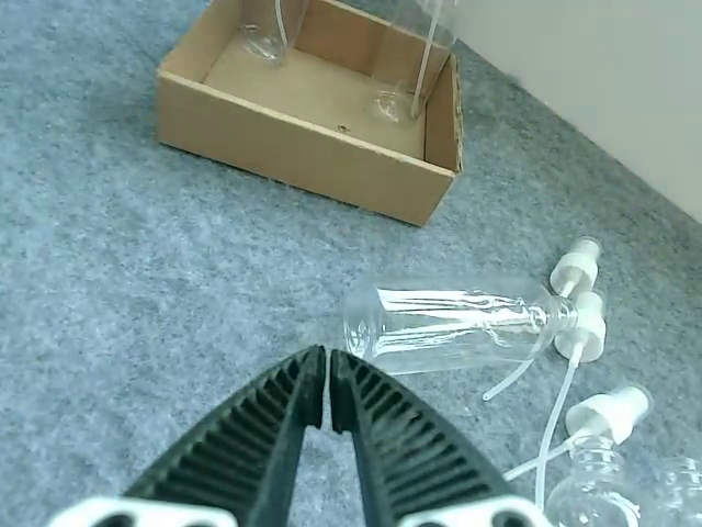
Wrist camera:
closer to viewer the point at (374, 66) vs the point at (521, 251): The point at (521, 251)
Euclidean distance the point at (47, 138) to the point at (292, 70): 0.16 m
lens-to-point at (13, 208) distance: 0.21 m
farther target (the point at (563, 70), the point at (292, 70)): The point at (563, 70)
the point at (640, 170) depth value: 0.41 m
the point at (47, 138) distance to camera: 0.24 m
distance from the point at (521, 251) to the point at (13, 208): 0.26 m
